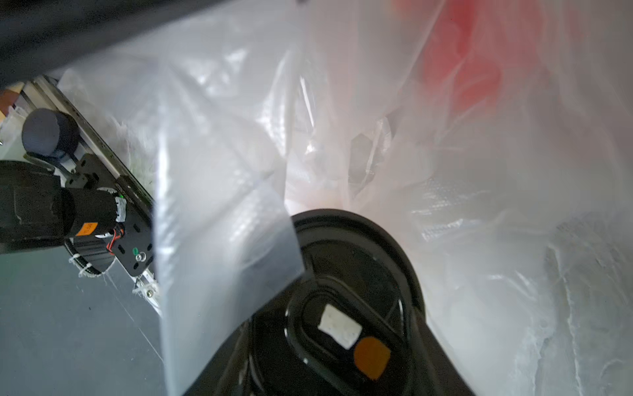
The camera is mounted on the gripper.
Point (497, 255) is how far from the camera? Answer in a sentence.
The depth at point (497, 255) is 23.9 centimeters.

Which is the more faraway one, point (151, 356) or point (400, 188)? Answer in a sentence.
Of point (151, 356) and point (400, 188), the one farther from the camera is point (151, 356).

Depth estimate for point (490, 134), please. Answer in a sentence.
Relative to the camera, point (490, 134) sits at a depth of 24.5 centimeters.

